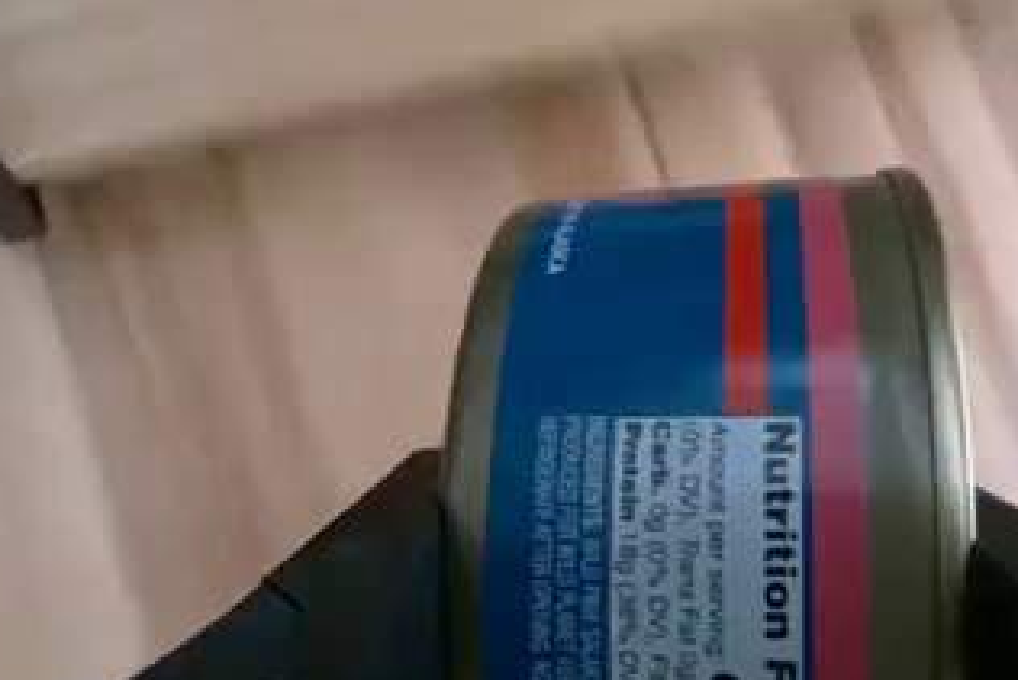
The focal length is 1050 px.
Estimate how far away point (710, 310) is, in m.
0.090
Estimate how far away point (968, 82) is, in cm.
37.8
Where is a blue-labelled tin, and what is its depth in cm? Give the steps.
Position in the image: (703, 581)
Endpoints: (446, 533), (971, 533)
Apparent size = 971 - 446 = 525 px
Actual size ≈ 4.2 cm
Distance = focal length × actual size / apparent size = 1050 × 4.2 / 525 = 8.4 cm
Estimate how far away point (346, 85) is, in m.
0.256
